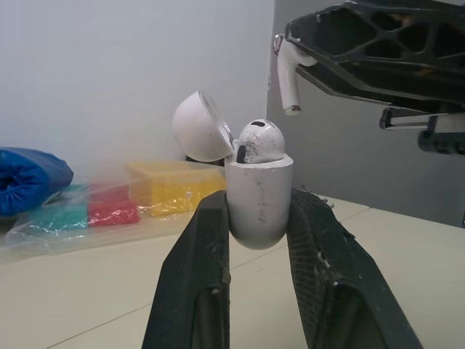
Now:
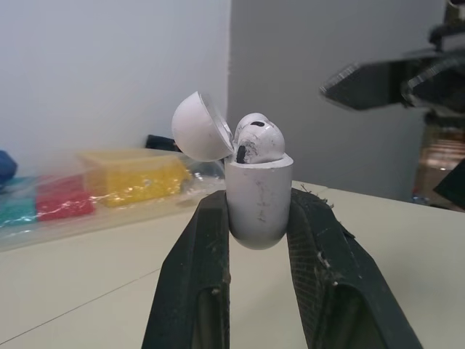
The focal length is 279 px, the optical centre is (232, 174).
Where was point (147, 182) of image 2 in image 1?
[190, 194]
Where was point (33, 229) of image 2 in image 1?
[87, 234]
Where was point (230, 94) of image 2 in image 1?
[269, 109]
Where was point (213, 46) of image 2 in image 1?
[254, 63]
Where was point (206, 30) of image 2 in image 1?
[248, 49]
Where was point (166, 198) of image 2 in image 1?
hidden
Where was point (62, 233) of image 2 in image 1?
[113, 239]
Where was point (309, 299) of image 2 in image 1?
on the gripper
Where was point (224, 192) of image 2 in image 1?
on the gripper
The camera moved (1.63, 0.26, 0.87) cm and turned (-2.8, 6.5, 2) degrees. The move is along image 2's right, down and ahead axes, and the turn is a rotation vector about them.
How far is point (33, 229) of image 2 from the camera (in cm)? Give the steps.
Match in image 1: (87, 234)
Lens distortion: too large to triangulate
Depth: about 35.9 cm
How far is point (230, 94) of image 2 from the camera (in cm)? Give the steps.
Match in image 1: (269, 109)
Lens distortion: small
Corrected for the turn = (269, 109) rotated by (2.8, -6.5, -2) degrees = (235, 94)
Disparity in x = 235 - 230 = 5 px, too small to triangulate
Depth: about 93.5 cm
